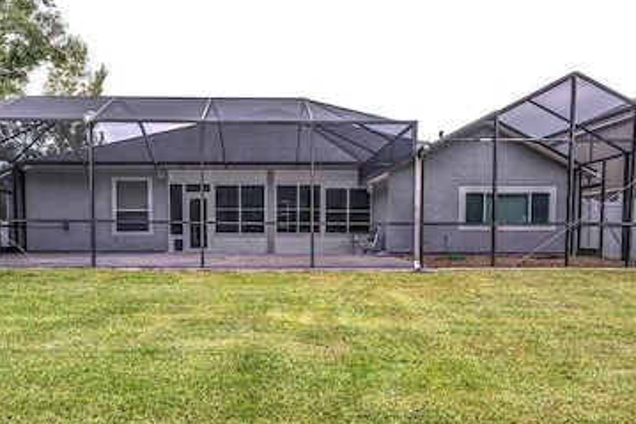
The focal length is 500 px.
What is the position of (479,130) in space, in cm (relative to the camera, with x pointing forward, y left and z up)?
(1341, -402, 200)

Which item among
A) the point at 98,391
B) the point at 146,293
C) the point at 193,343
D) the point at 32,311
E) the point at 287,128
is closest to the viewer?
the point at 98,391

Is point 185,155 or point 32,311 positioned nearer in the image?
point 32,311

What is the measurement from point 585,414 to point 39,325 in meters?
4.64

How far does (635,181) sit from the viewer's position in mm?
11198

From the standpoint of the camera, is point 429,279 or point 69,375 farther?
point 429,279

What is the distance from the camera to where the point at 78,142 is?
12.2 m

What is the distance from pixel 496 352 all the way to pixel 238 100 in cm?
882

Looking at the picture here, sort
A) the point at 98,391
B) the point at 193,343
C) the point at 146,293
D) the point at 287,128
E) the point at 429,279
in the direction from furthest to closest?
the point at 287,128 → the point at 429,279 → the point at 146,293 → the point at 193,343 → the point at 98,391

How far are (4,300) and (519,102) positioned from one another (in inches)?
371

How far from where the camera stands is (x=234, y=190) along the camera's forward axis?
556 inches

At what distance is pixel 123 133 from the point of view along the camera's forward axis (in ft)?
37.0

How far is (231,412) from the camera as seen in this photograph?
8.70 feet

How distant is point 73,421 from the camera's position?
244 cm

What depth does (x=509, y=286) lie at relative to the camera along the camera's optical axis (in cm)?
790

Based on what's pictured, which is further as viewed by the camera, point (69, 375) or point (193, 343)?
point (193, 343)

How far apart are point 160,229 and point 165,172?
1.64 metres

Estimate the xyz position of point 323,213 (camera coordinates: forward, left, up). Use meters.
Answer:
(14.44, -0.08, -0.11)

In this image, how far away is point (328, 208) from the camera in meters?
14.5

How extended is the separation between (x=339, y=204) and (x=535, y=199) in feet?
17.0

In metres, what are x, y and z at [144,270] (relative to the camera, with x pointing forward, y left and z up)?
(8.84, 3.24, -1.10)

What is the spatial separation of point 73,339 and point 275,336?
1808 millimetres

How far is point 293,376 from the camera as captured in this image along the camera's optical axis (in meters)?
3.30
